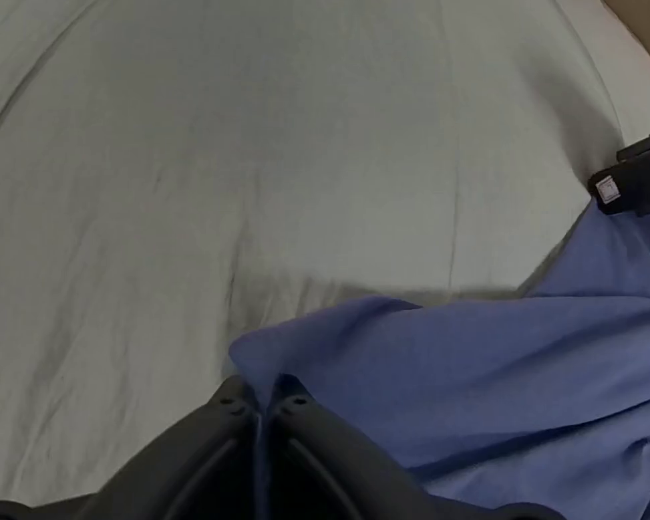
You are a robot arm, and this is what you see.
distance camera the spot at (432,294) 172 mm.
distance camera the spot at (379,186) 190 mm.
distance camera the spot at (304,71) 214 mm.
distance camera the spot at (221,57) 205 mm.
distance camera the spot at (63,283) 133 mm.
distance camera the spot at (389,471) 68 mm.
